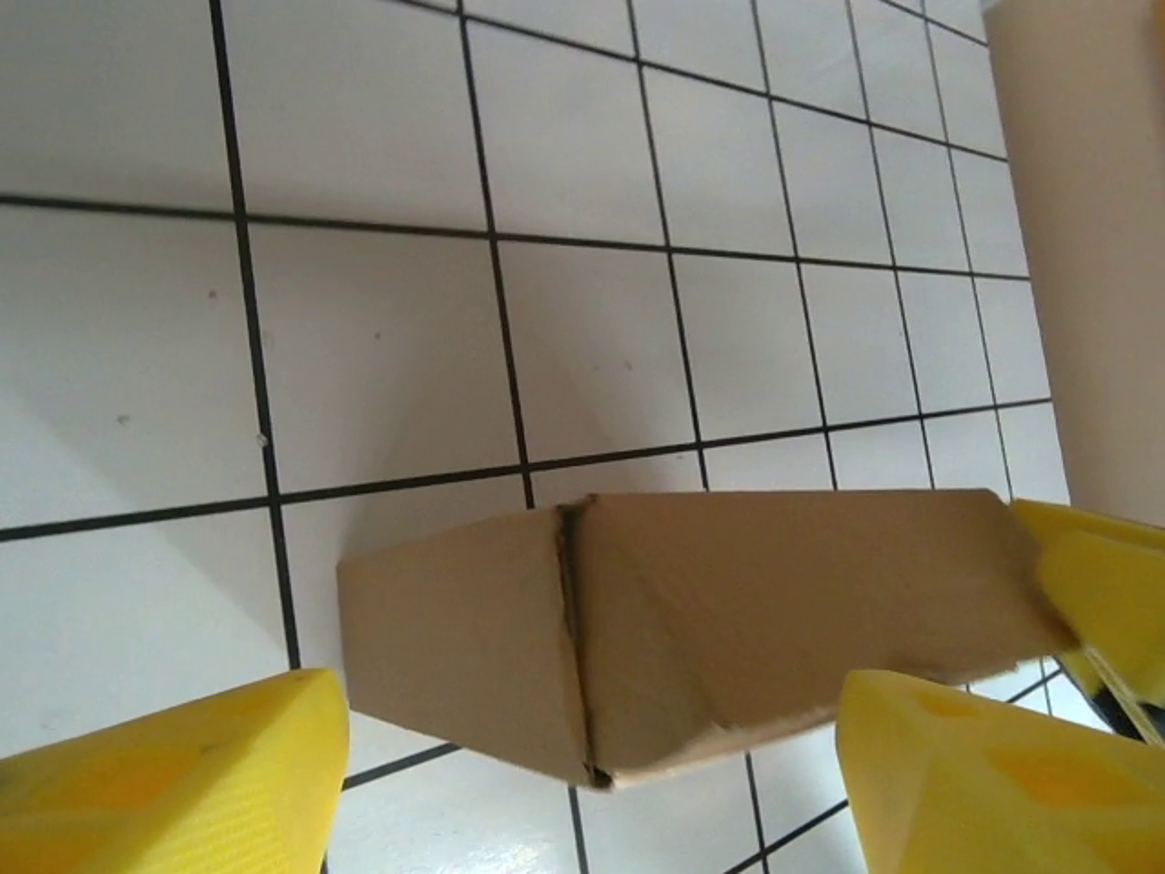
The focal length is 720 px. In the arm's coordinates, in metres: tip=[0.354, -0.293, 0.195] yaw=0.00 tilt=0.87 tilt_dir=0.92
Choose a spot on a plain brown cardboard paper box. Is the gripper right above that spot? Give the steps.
Plain brown cardboard paper box: pixel (608, 638)
Where the gripper would land: (269, 626)
Gap right in the image: about 0.024 m
Gap up in the image: about 0.005 m
Image right, in the arm's axes = (cos(yaw), sin(yaw)) = (cos(0.00), sin(0.00)) = (1.000, 0.000)
Image up, in the arm's axes = (-sin(yaw), cos(yaw)) = (0.000, 1.000)
Move = gap right * image right + gap up * image up = 0.024 * (1.000, 0.000) + 0.005 * (0.000, 1.000) = (0.024, 0.005) m
Goal = tip + move = (0.354, -0.293) + (0.024, 0.005) = (0.378, -0.288) m
Distance to move = sqrt(0.024^2 + 0.005^2) = 0.025 m
Lined up (within 0.02 m)? 0.025 >= 0.02, so no
